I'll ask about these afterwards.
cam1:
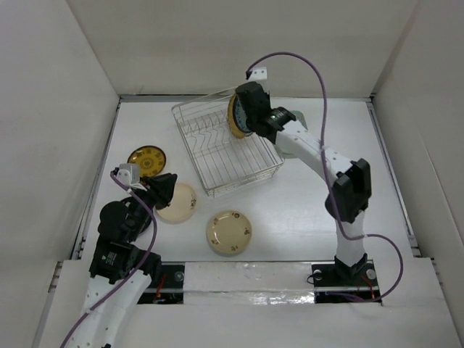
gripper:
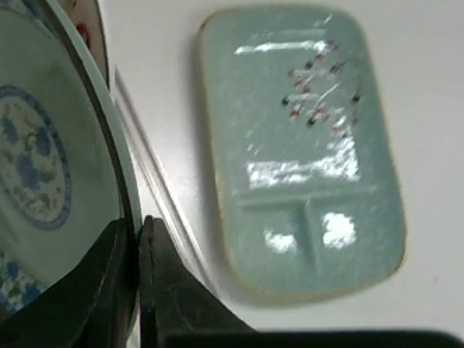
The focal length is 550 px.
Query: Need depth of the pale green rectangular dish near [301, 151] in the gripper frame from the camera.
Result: The pale green rectangular dish near [301, 151] in the gripper frame sits 15.9 inches from the camera.
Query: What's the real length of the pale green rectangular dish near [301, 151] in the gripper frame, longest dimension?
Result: The longest side of the pale green rectangular dish near [301, 151] in the gripper frame is approximately 8.6 inches.
